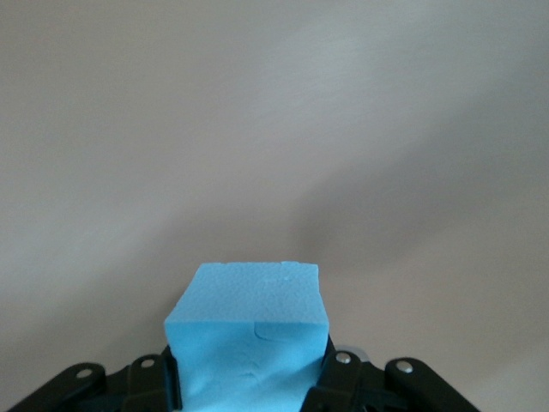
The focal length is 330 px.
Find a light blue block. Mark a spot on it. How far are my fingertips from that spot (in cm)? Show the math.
Where the fingertips would meet: at (254, 328), depth ≈ 16.4 cm
Light blue block: at (246, 328), depth ≈ 11.3 cm
Ahead = object depth - fingertip depth = 11.3 - 16.4 = -5.1 cm
Right of the fingertips ≈ 0.1 cm
Down from the fingertips ≈ -1.8 cm
Total distance = √(ahead² + right² + down²) = √((-5.1)² + 0.1² + (-1.8)²) = 5.4 cm
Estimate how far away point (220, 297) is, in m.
0.131
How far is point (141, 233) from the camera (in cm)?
25.5
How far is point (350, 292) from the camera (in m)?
0.264
